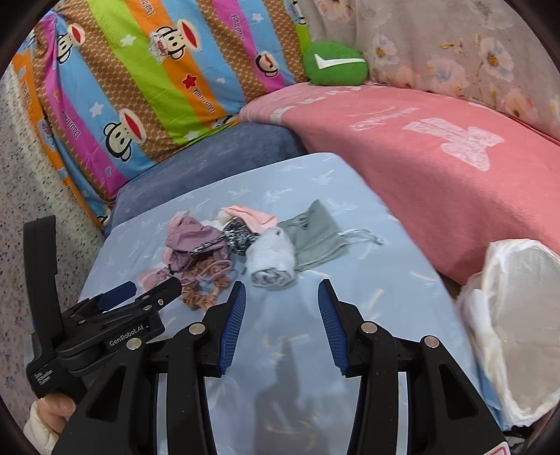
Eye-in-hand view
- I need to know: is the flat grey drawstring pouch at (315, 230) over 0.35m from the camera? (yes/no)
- No.
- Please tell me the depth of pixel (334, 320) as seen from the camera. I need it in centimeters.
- 9.0cm.
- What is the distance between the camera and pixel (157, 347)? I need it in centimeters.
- 6.9cm.
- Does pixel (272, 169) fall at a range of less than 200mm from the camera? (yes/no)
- No.
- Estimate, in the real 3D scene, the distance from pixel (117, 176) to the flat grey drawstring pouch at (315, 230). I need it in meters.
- 0.912m.
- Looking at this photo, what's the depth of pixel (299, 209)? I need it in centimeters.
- 33.6cm.
